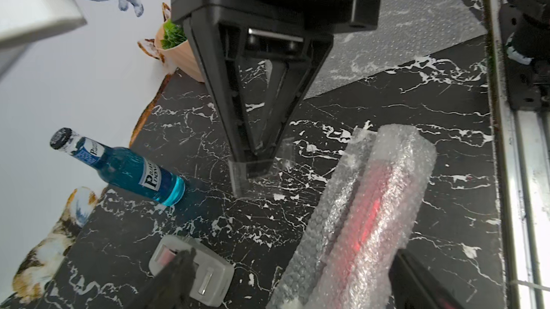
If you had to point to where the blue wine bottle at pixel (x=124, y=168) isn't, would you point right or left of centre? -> right
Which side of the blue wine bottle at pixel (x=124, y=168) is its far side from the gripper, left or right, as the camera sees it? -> left
